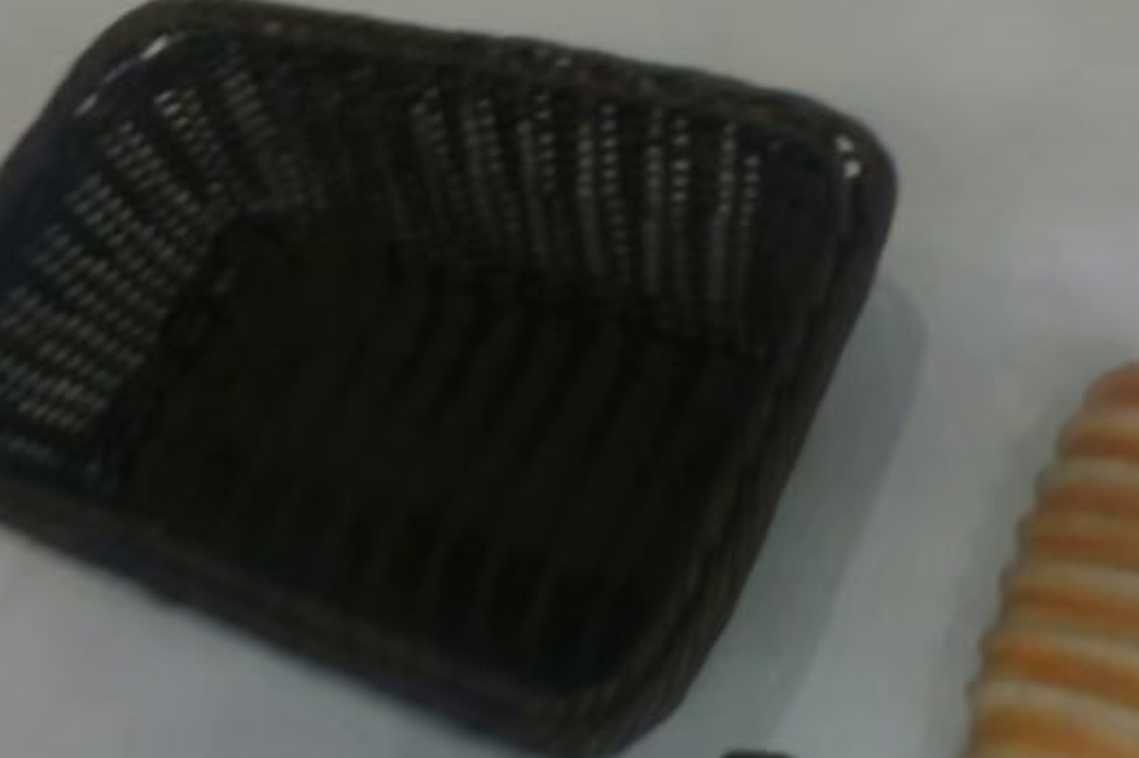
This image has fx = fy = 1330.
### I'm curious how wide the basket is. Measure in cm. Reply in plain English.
The basket: about 18.7 cm.

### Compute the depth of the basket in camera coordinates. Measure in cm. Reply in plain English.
That's 47.0 cm.

